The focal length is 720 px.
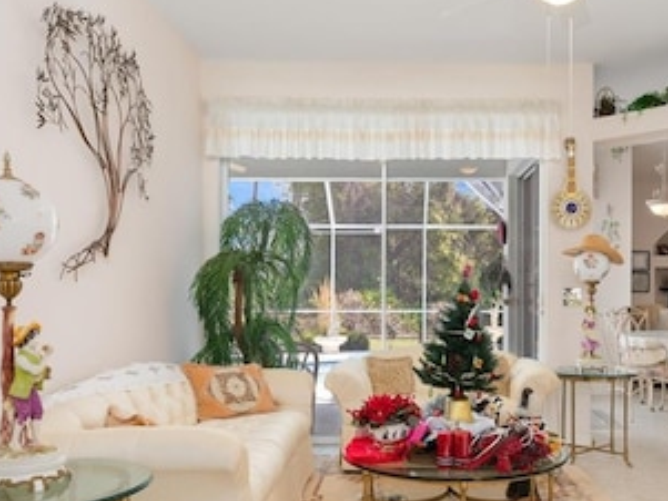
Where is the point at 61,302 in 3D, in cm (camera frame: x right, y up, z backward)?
(-129, -26, -368)

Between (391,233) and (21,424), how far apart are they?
185 inches

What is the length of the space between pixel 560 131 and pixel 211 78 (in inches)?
112

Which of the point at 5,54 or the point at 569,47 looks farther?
the point at 569,47

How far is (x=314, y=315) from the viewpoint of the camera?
267 inches

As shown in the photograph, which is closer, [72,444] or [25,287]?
[72,444]

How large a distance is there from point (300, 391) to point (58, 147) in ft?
6.51

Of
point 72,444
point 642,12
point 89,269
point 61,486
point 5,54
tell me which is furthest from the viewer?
point 642,12

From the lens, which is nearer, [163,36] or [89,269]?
[89,269]

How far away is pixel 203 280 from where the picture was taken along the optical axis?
5.11 m

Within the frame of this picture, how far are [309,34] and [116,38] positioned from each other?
4.85ft

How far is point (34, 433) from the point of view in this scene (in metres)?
2.42

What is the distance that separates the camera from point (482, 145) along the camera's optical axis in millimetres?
5705

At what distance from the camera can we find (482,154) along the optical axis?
5.70 metres

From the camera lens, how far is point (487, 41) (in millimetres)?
5342

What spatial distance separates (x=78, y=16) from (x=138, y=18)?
2.98 ft

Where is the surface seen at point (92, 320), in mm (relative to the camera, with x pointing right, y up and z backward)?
(-1256, -383, -4013)

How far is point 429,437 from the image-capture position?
3.35 meters

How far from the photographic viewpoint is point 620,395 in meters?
7.18

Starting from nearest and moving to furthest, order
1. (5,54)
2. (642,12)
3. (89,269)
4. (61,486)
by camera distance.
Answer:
(61,486), (5,54), (89,269), (642,12)

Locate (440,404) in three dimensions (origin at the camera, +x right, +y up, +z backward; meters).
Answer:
(0.58, -0.83, -3.75)

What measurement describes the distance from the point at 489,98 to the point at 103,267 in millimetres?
3266

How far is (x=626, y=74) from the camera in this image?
609 centimetres
